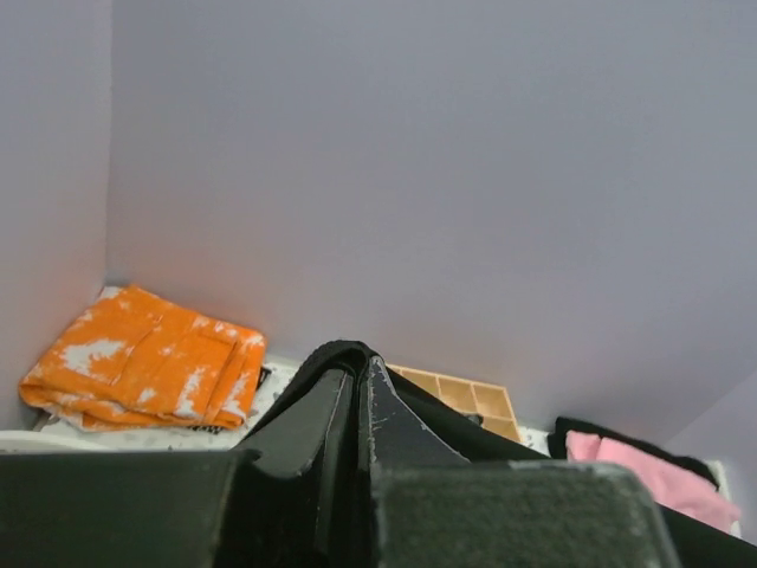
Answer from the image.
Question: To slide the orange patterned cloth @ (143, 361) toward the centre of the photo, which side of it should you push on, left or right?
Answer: Left.

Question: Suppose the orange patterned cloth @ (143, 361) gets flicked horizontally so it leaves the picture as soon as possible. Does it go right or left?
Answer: Left.

